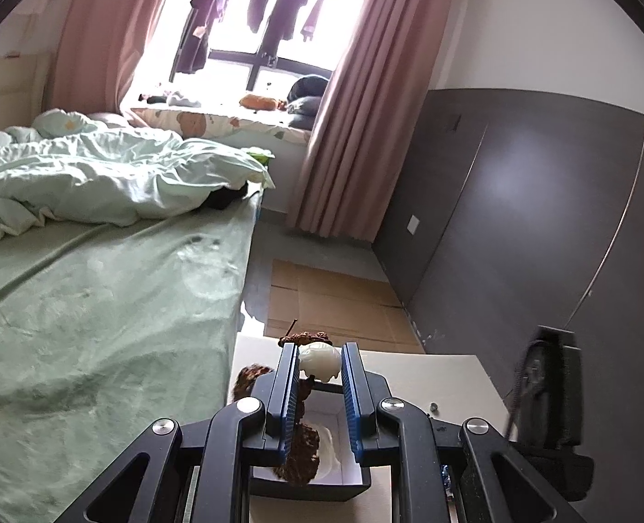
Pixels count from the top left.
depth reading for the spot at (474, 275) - 948 mm
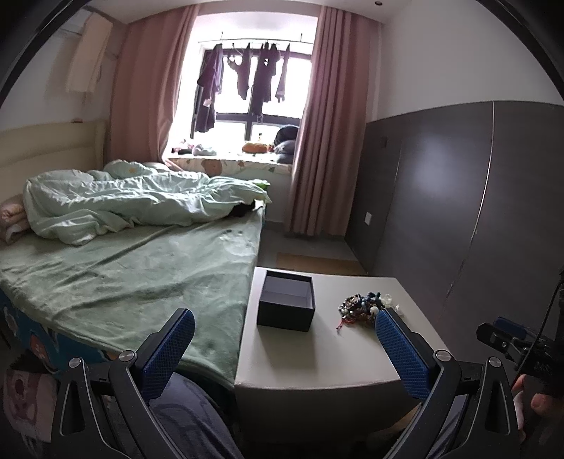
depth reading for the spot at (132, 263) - 490 mm
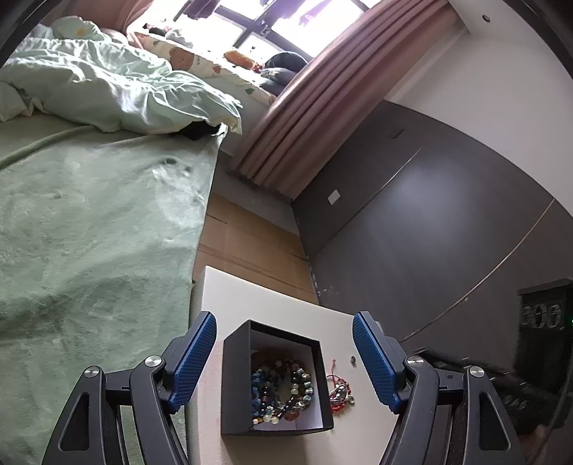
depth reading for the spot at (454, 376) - 59 mm
